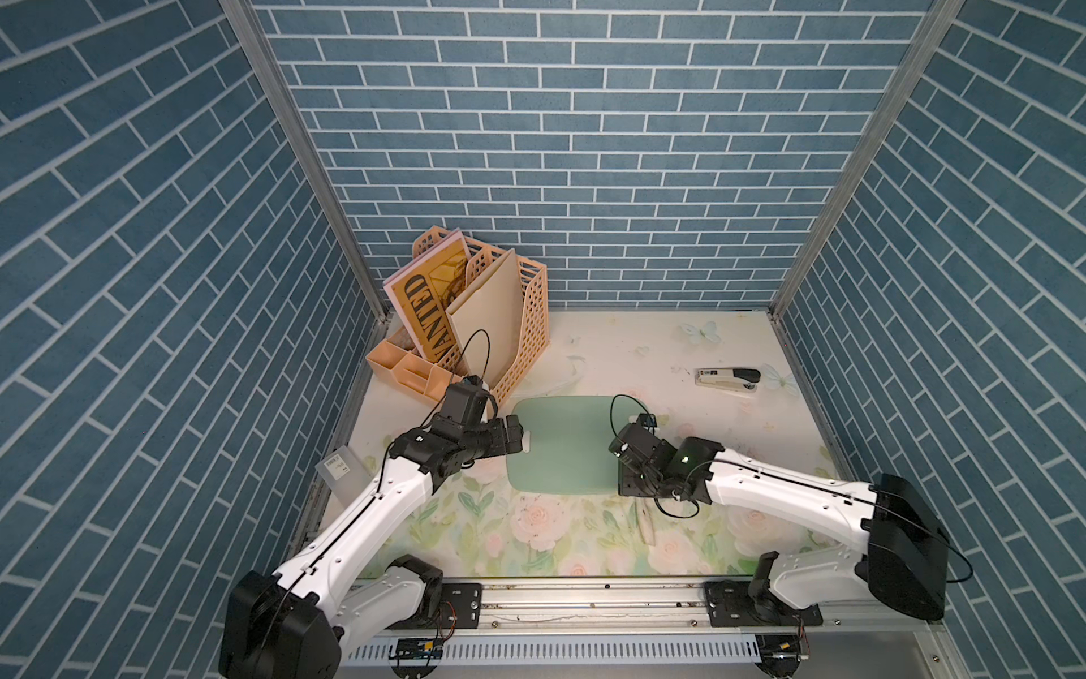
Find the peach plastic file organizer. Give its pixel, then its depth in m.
(434, 235), 1.048 m
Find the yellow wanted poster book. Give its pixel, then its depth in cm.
(421, 290), 92.4 cm
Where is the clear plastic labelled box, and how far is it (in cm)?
(335, 471), 88.6 cm
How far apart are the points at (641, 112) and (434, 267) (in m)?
0.546
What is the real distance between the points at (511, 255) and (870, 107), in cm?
79.7
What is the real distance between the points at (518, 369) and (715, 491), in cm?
58.6
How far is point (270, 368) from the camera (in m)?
0.792
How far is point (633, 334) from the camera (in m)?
1.212
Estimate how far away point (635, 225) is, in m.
1.047
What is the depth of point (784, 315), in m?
1.259
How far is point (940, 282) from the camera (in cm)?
73.4
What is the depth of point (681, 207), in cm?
101.1
